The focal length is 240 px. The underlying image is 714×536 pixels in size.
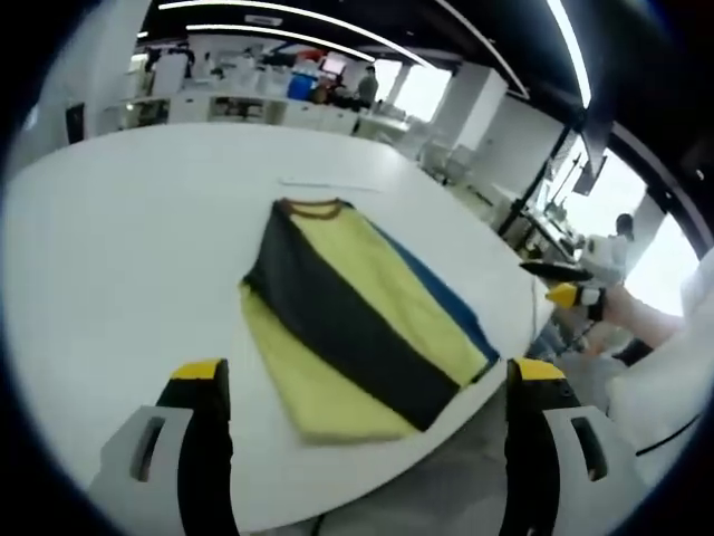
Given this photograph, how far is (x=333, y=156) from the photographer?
30.21 inches

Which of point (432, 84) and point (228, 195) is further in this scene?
point (432, 84)

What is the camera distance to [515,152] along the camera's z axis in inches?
149.63

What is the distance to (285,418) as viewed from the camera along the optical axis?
182 millimetres

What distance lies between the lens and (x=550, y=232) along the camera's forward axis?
72.5 cm

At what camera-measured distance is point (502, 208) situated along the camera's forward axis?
2083 mm

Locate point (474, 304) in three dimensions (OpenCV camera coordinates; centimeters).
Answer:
(21.4, 8.5, 42.9)

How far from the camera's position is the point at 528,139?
3511mm

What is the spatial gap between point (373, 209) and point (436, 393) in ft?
1.416

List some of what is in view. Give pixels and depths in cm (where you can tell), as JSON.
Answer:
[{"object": "striped garment", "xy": [356, 324], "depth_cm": 29.6}, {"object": "person", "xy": [620, 240]}, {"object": "thin pale strip", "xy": [329, 184], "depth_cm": 58.2}, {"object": "white round table", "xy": [134, 246]}]

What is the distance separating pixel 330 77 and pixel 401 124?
8.111 ft

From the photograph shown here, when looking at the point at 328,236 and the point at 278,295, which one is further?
the point at 328,236

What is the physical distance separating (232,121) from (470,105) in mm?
4140

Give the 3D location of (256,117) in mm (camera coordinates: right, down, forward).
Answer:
(-1967, -2554, 3317)

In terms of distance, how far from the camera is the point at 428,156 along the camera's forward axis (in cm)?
322.8

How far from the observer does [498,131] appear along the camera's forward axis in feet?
13.085

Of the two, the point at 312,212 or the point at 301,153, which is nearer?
the point at 312,212

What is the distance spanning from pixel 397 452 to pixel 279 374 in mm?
151
